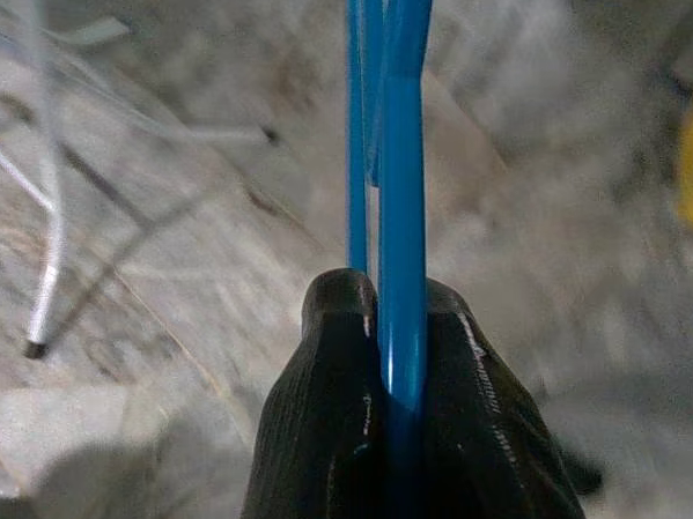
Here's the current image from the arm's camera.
How far is pixel <441, 356> from me, looking through this camera?
[A] 3.6 cm
[B] 6.4 cm
Answer: B
I want to know how far pixel <441, 356> is from pixel <213, 466>.
[A] 208.6 cm
[B] 75.4 cm
[C] 347.0 cm
[D] 125.5 cm
Answer: B
Based on this photo, what's the distance between pixel <573, 140> and pixel <184, 210>?
[A] 51.1 cm
[B] 80.8 cm
Answer: B
Order pixel <573, 140> and pixel <213, 466> by distance to the camera: which is closest?
[A] pixel <573, 140>
[B] pixel <213, 466>
Answer: B
Where along the depth axis is pixel <285, 155>, counting from the camera?
[A] 94.3 cm
[B] 45.7 cm
Answer: A
How far off is pixel <557, 201> from pixel <285, 155>?
[A] 264.8 cm
[B] 581.7 cm
[C] 120.6 cm
[D] 54.9 cm
Answer: D
What's the distance to pixel <557, 201> from the camera position?
[A] 24.1 cm
[B] 47.3 cm
[C] 93.1 cm
Answer: C
